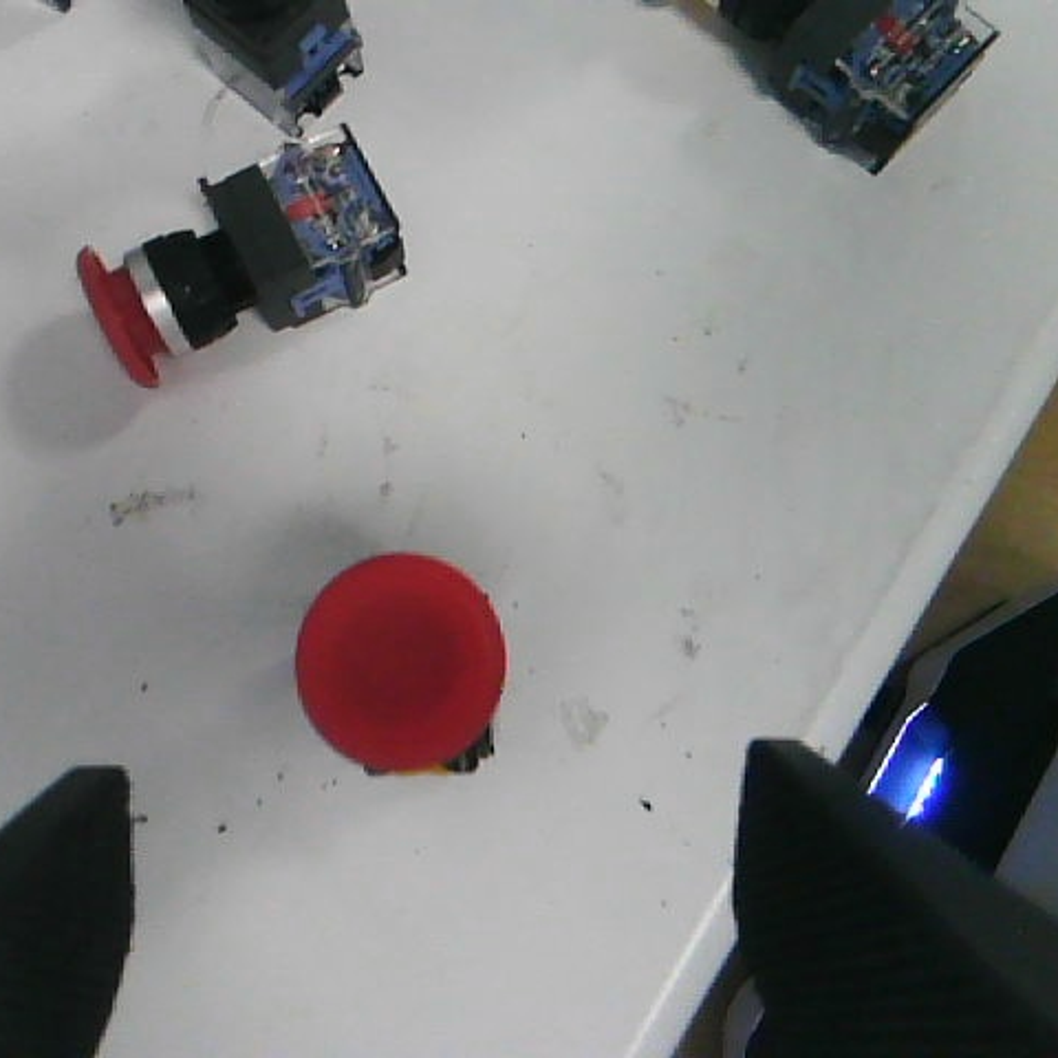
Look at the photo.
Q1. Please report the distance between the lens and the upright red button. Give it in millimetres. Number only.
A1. 192

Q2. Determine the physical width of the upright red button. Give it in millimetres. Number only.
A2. 37

